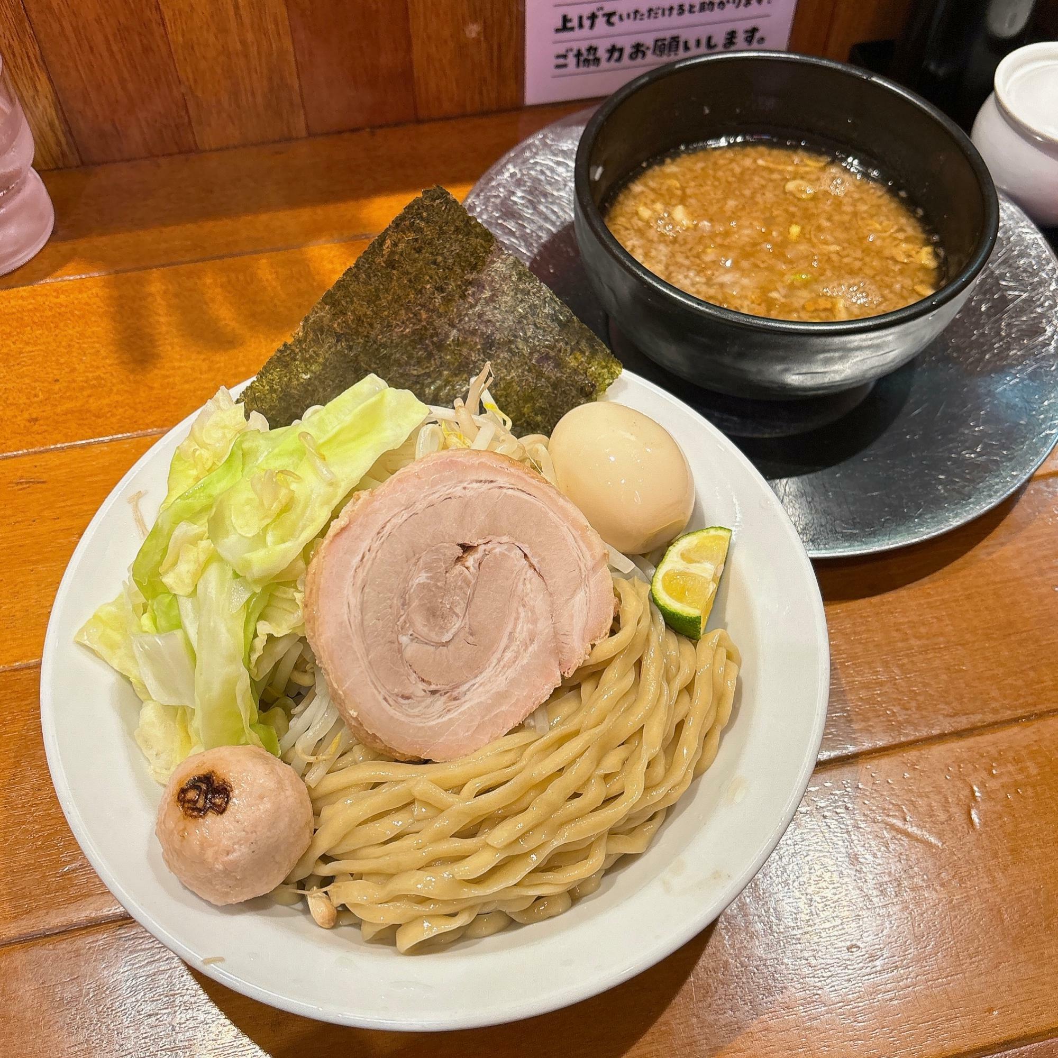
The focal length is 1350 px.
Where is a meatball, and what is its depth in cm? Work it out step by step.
Pixel: (233, 822)
Edge pixels: (188, 887), (276, 758)
Span in the image = √((276 − 188)² + (887 − 758)²) = 156 px
Real span ≈ 4.4 cm
Distance = focal length × real span ÷ span in the image = 1350 × 4.4 ÷ 156 = 38.1 cm
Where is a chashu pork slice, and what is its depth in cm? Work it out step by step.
Pixel: (453, 602)
Edge pixels: (343, 714), (561, 494)
Span in the image = √((561 − 343)² + (714 − 494)²) = 310 px
Real span ≈ 9.8 cm
Distance = focal length × real span ÷ span in the image = 1350 × 9.8 ÷ 310 = 42.7 cm
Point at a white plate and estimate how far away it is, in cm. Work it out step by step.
Pixel: (516, 953)
Edge pixels: (82, 847), (818, 731)
Span in the image = √((818 − 82)² + (847 − 731)²) = 745 px
Real span ≈ 22.0 cm
Distance = focal length × real span ÷ span in the image = 1350 × 22.0 ÷ 745 = 39.9 cm
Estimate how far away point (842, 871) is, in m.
0.453
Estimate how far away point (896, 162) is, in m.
0.561
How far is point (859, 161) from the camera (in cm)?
57.5
